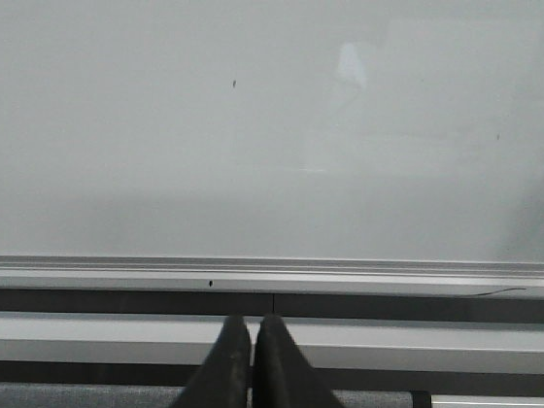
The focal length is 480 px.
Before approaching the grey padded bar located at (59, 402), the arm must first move 102 millimetres to the left and 114 millimetres down.
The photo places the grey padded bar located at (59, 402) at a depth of 259 millimetres.
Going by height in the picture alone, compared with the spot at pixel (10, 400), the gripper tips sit higher.
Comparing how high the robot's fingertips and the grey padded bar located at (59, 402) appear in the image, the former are higher.
